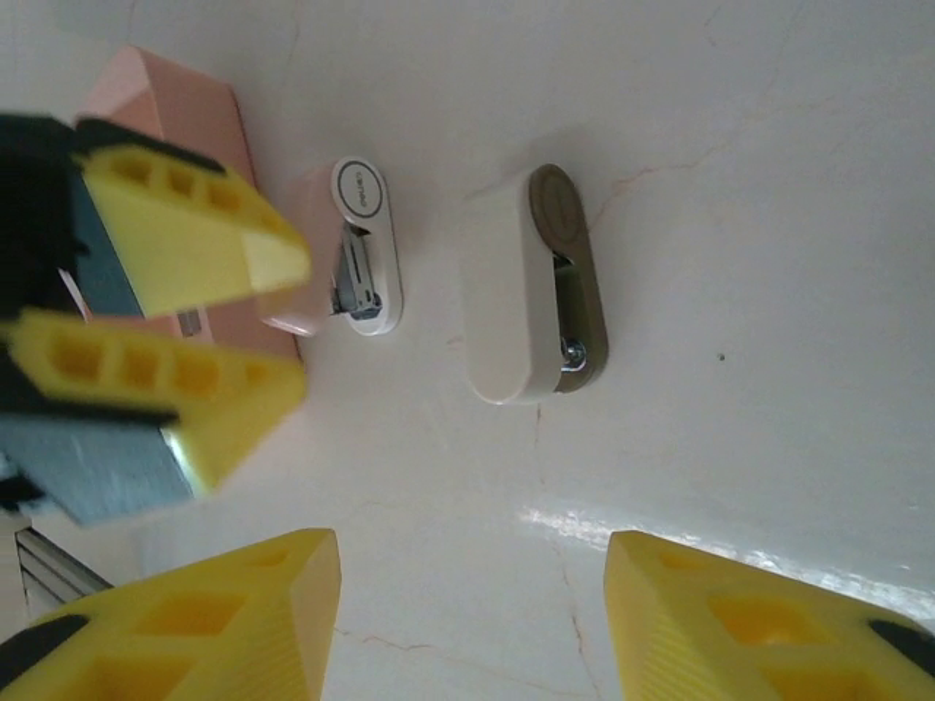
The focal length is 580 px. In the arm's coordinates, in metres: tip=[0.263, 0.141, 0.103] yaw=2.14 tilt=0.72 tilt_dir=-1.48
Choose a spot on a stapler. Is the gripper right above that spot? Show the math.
Stapler: pixel (531, 295)
Where the gripper would land: (668, 427)
Gap right in the picture ≈ -0.027 m
Gap up in the picture ≈ 0.038 m
Picture right, in the arm's axes = (cos(yaw), sin(yaw)) = (cos(2.14), sin(2.14)) = (-0.539, 0.842)
Picture up, in the arm's axes = (-sin(yaw), cos(yaw)) = (-0.842, -0.539)
Move = gap right × picture right + gap up × picture up = -0.027 × (-0.539, 0.842) + 0.038 × (-0.842, -0.539) = (-0.017, -0.043) m
Target = tip + move = (0.263, 0.141) + (-0.017, -0.043) = (0.246, 0.098) m
Length of the move = √((-0.017)² + (-0.043)²) = 0.046 m
Lined up (within 0.02 m)? 0.046 ≥ 0.02, so no
